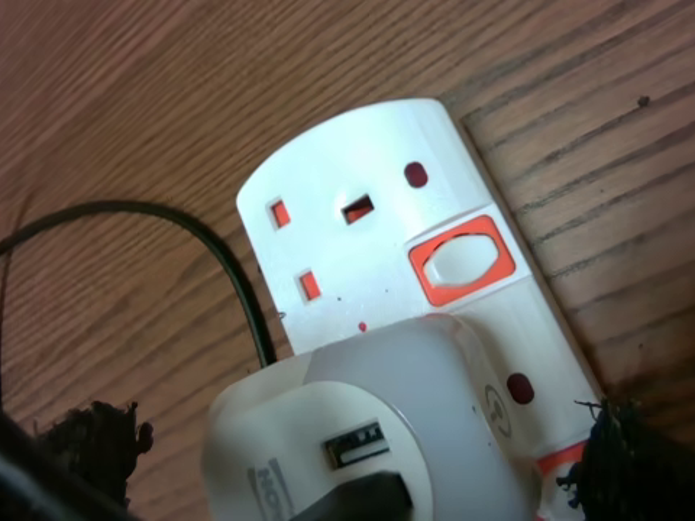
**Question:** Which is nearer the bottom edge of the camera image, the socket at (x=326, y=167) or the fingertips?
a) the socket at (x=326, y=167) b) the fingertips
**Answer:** b

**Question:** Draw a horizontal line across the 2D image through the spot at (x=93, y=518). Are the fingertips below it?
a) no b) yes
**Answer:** a

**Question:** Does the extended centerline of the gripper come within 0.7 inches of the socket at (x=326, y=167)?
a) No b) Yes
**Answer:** a

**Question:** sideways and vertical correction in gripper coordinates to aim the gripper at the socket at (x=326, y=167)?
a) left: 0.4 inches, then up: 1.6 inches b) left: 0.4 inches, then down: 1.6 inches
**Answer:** a

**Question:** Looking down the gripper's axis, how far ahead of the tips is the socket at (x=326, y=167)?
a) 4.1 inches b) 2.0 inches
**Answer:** b

